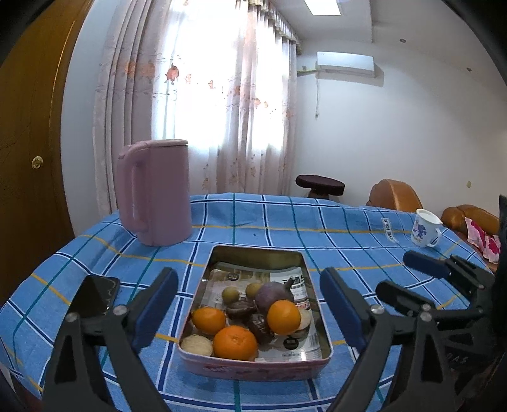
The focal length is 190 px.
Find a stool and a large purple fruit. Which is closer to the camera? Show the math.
Stool: pixel (321, 186), depth ~ 204.1 cm
Large purple fruit: pixel (272, 292), depth ~ 21.9 cm
Depths: 21.9 < 204.1
Closer: large purple fruit
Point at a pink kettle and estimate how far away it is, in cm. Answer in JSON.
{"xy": [152, 183], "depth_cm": 33.0}
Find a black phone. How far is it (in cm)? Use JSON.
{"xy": [95, 295], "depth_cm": 20.7}
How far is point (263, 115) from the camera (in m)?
1.778
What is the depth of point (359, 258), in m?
0.368
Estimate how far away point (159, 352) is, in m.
0.160
